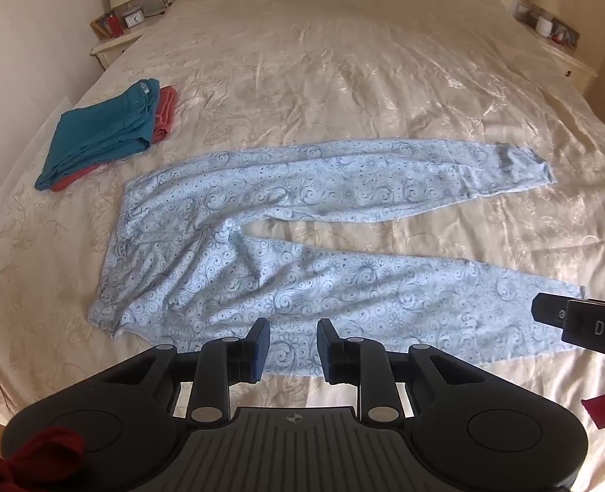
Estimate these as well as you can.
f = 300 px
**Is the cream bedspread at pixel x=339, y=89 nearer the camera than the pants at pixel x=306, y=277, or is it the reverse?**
The pants.

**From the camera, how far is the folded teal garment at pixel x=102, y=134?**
Approx. 47.9cm.

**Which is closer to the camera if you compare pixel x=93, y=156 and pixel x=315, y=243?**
Pixel x=315, y=243.

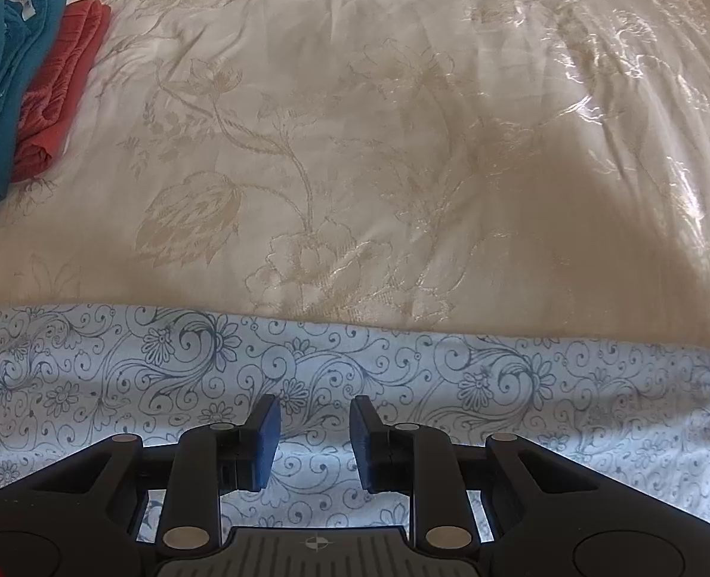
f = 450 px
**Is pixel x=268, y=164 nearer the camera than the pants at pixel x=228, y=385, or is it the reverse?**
The pants at pixel x=228, y=385.

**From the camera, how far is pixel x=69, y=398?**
Approx. 18.2cm.

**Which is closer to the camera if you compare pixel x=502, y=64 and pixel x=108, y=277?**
Pixel x=108, y=277.

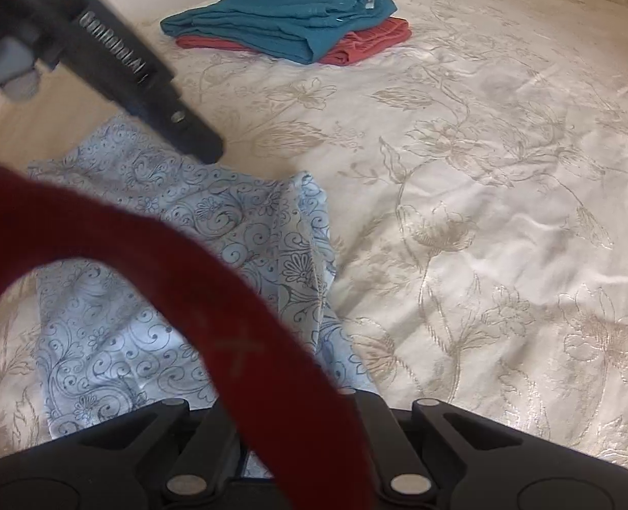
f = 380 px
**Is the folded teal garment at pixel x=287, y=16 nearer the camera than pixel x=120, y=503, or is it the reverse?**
Pixel x=120, y=503.

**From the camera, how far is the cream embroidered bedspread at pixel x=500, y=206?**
Approx. 25.3cm.

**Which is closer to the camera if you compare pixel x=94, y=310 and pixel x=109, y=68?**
Pixel x=109, y=68.

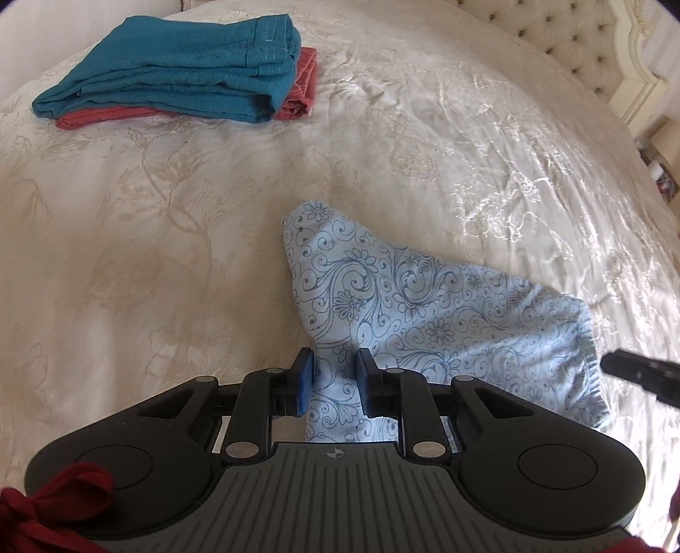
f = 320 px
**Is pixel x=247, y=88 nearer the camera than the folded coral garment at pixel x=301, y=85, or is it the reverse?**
Pixel x=247, y=88.

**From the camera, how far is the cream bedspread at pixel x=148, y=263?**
Approx. 18.6cm.

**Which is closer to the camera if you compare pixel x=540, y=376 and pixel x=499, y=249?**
Pixel x=540, y=376.

